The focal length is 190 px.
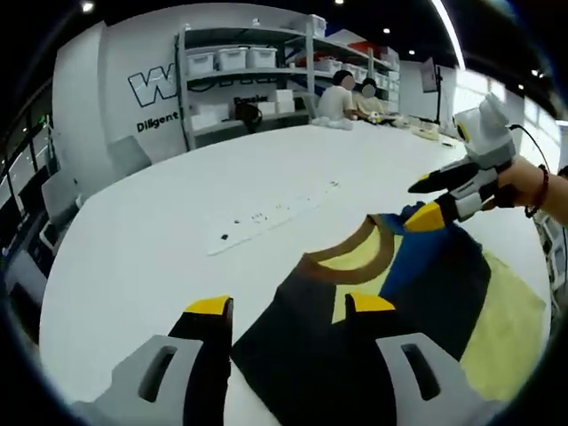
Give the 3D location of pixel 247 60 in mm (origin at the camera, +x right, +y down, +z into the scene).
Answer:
(-433, -1611, 1474)

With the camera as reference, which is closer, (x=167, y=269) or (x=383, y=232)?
(x=167, y=269)

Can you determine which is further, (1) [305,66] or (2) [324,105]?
(1) [305,66]

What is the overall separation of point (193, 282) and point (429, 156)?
79.2 centimetres

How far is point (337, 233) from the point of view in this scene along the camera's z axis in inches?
9.47

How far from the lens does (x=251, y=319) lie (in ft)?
0.491

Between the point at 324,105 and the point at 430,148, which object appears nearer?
the point at 430,148

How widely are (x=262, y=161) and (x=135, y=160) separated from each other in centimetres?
150.8

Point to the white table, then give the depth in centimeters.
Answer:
[152,240], 23.9 centimeters

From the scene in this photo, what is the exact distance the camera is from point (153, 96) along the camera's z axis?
56.66 inches

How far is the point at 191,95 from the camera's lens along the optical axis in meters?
1.722

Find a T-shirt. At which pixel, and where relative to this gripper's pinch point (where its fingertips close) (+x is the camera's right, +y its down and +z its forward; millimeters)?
(417,283), offset (138, 23, 28)

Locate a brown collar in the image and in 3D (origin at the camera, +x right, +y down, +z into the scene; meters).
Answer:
(351, 261), at (0.069, 0.053, 0.195)

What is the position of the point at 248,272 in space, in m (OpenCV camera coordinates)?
(-0.043, 0.064, 0.196)

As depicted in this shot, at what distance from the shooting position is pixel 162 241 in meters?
0.237

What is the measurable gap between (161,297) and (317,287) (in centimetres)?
17.3

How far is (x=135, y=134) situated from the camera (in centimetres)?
149.1

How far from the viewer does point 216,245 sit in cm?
23.2

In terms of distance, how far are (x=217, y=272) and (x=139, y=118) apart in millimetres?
2356

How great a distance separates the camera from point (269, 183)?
1.214 feet
